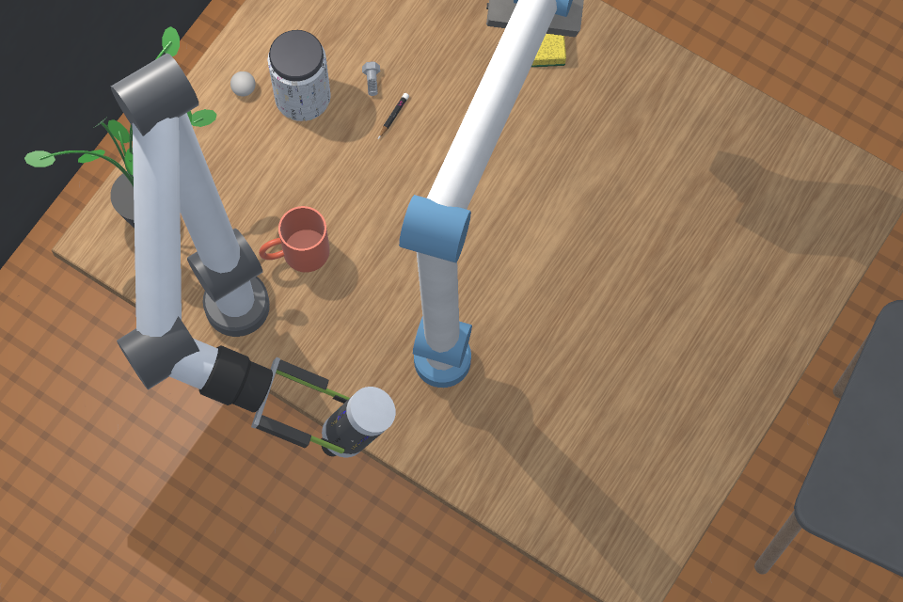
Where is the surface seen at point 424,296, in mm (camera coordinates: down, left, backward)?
(-6, 36, -2525)

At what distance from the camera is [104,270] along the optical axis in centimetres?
293.6

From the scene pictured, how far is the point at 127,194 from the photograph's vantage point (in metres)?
2.896

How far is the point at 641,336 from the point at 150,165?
88.3 cm

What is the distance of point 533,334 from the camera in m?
2.904

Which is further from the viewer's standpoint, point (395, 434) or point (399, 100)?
point (399, 100)

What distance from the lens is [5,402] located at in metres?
3.619

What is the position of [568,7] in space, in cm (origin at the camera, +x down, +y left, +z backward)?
(-38.4, -15.3, -247.5)

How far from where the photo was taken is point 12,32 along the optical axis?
322.5 cm

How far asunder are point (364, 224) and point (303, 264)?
0.413 ft

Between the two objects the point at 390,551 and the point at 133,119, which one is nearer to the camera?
the point at 133,119

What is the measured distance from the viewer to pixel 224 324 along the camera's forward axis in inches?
113.01

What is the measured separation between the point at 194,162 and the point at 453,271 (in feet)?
1.218

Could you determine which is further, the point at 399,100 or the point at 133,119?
the point at 399,100

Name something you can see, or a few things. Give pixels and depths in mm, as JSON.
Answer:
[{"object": "jar", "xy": [299, 75], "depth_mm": 2883}, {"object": "mug", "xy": [300, 240], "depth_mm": 2951}]

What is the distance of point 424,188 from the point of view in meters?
2.986

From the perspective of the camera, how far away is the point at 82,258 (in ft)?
9.656

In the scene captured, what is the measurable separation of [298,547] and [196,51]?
1058mm
